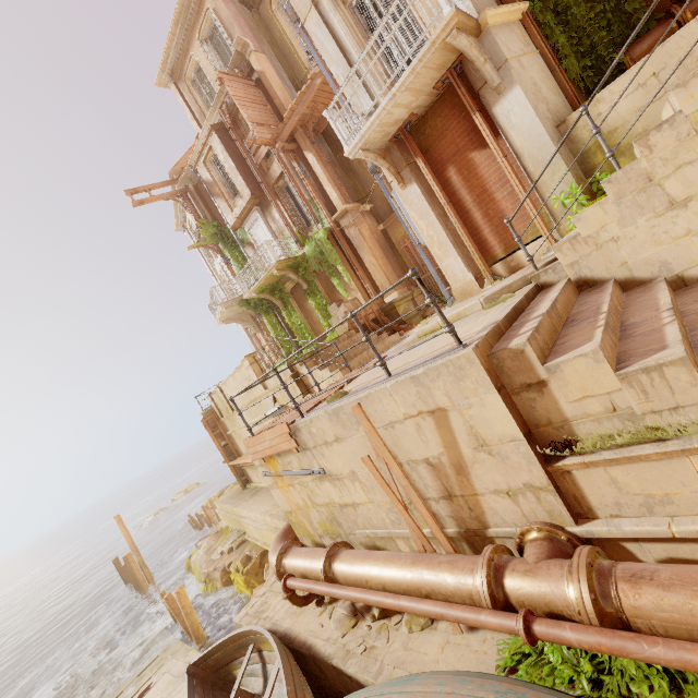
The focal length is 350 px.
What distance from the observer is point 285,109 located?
14859 mm

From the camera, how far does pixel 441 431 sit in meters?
4.01

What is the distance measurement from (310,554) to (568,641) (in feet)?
13.7

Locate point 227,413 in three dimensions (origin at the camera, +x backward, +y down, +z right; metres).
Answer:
(-18.91, 3.52, -6.59)

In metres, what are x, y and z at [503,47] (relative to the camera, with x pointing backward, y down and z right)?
(-6.64, -5.73, 2.93)

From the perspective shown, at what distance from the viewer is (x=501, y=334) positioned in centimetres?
400

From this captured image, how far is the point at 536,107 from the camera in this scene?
6.64 meters

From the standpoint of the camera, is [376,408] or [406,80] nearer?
[376,408]

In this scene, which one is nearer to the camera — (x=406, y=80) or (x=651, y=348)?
(x=651, y=348)

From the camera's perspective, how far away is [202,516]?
28.5 m

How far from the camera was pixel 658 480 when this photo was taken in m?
2.96

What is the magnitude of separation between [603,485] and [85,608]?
140ft

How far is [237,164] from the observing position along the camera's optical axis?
1748cm

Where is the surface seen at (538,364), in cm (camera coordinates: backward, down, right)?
(-329, 15, 179)

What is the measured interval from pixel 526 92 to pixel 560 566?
7.83 metres

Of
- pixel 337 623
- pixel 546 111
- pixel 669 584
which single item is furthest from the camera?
pixel 546 111

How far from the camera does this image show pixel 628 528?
312 centimetres

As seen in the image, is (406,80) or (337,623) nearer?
(337,623)

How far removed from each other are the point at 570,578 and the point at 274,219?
18.1m

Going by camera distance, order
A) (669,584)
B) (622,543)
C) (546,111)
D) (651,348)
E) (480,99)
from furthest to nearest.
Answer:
(480,99) → (546,111) → (622,543) → (651,348) → (669,584)

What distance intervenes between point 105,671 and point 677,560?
22684mm

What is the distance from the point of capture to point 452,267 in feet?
29.3

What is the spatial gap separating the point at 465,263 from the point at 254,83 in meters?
13.9
